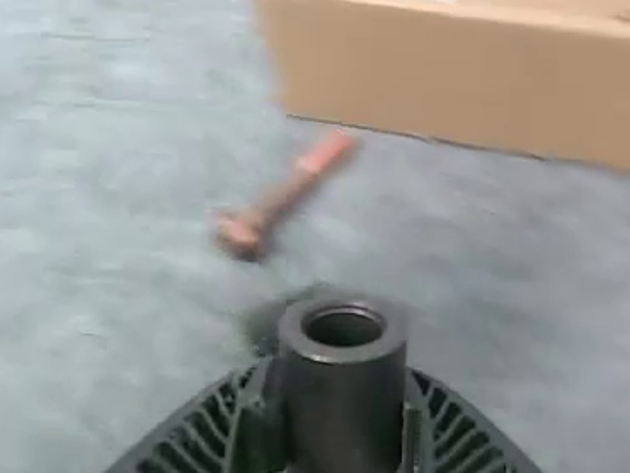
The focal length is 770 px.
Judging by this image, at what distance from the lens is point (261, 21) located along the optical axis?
30.9 centimetres

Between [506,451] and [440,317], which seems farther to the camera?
[440,317]

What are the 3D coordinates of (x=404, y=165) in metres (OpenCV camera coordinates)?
(0.038, -0.030, 0.329)

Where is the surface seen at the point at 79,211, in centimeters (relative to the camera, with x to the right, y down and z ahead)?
(-9.9, -1.0, 33.6)

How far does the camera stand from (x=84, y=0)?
1.401 feet

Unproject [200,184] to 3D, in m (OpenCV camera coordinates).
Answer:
(-0.049, -0.022, 0.337)

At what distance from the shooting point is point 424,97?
1.013ft

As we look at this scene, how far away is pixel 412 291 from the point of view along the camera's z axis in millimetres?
290

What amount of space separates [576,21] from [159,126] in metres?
0.191

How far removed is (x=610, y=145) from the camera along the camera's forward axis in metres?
0.294

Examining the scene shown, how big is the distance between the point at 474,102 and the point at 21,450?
0.686 ft

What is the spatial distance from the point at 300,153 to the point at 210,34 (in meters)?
0.098

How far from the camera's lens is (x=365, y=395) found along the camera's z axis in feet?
0.385

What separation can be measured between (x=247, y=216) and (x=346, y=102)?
0.210 feet

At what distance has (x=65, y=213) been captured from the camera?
337 mm

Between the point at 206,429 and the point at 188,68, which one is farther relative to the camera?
the point at 188,68

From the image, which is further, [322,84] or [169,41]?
[169,41]

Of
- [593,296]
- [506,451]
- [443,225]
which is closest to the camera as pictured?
[506,451]

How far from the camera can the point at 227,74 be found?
0.379m

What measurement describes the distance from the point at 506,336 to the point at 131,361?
138mm

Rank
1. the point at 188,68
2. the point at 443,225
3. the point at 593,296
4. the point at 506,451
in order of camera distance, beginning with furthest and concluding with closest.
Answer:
1. the point at 188,68
2. the point at 443,225
3. the point at 593,296
4. the point at 506,451

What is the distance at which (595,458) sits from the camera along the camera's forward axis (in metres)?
0.243
